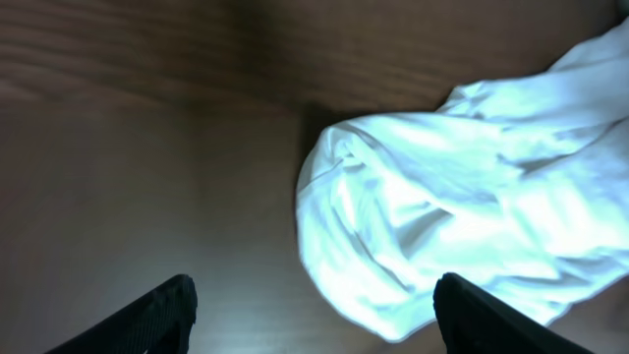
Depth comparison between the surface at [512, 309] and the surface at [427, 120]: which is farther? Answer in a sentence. Comparing the surface at [427, 120] and the surface at [512, 309], the more distant object is the surface at [427, 120].
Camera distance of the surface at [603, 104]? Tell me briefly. The surface at [603, 104] is at a depth of 33.4 cm.
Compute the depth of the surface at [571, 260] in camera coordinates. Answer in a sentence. The camera sees the surface at [571, 260] at a depth of 31.0 cm.
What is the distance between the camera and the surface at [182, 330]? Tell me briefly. The scene depth at the surface at [182, 330] is 8.6 cm.
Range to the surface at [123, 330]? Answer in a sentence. From the viewpoint of this photo, the surface at [123, 330] is 6.1 cm away.
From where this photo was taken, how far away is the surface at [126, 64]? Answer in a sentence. The surface at [126, 64] lies at roughly 22.0 cm from the camera.
